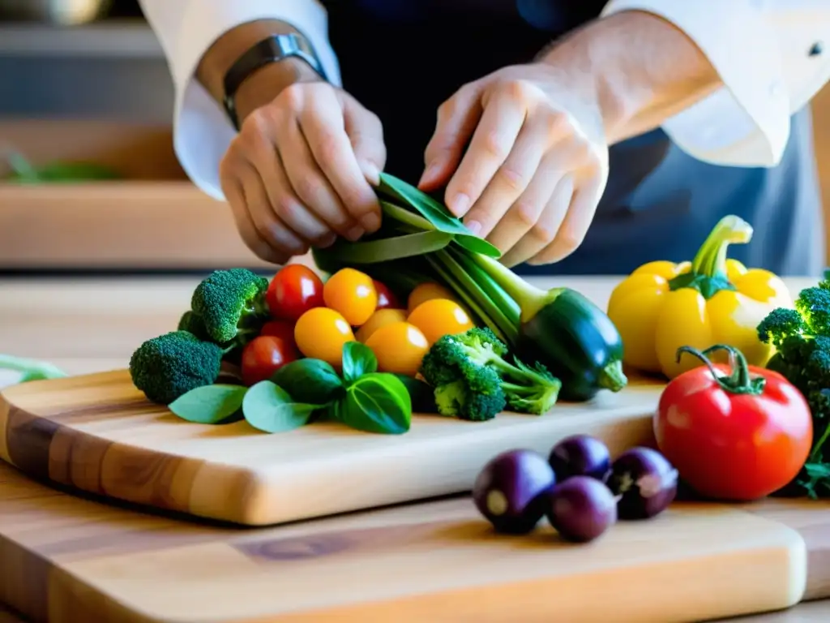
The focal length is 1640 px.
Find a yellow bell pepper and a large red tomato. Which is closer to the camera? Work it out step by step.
Yellow bell pepper: pixel (695, 306), depth: about 89.6 cm
Large red tomato: pixel (733, 428), depth: about 74.1 cm
Comparison: 74.1 < 89.6
Closer to the camera: large red tomato
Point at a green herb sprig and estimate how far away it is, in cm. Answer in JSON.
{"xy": [315, 396], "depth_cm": 80.1}
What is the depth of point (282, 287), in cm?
89.1
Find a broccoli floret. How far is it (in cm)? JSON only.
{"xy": [485, 372], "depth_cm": 79.4}
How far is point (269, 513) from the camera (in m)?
0.717
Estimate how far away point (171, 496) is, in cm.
73.2
